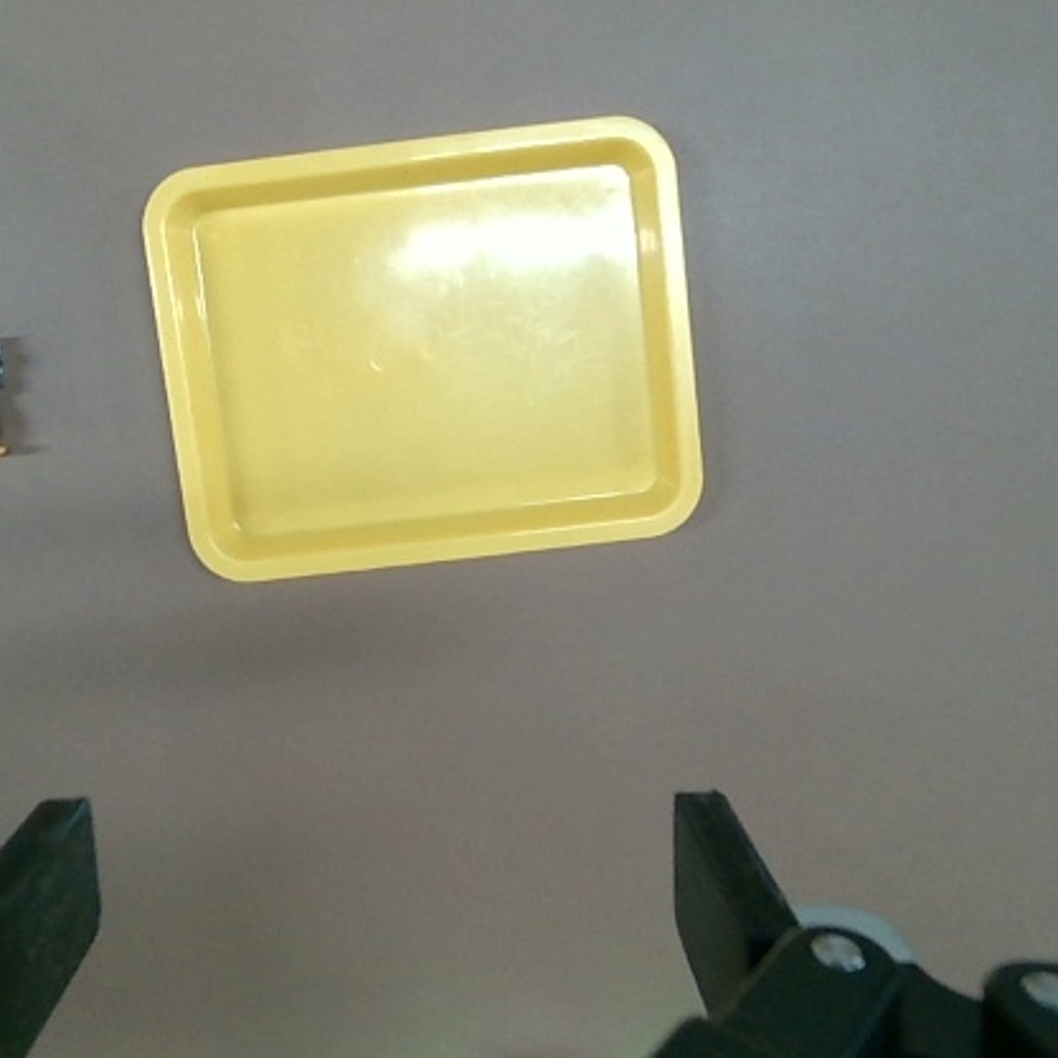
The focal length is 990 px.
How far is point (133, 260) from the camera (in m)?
0.643
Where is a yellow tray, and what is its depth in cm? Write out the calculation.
Position in the image: (430, 341)
Edge pixels: (169, 380), (686, 320)
Size in the image = √((686 - 169)² + (380 - 320)²) = 520 px
True size ≈ 33.1 cm
Depth = focal length × true size / size in the image = 990 × 33.1 / 520 = 63.0 cm
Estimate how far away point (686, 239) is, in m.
0.632
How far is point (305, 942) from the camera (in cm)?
69.8
